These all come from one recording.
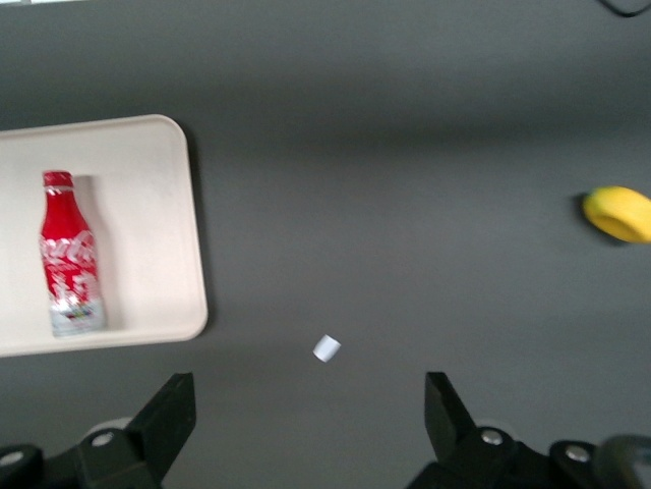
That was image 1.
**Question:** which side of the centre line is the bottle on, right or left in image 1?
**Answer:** left

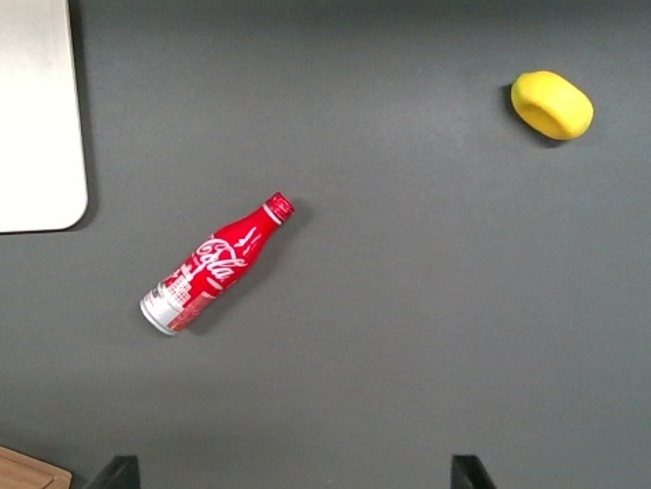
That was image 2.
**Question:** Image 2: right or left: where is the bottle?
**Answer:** left

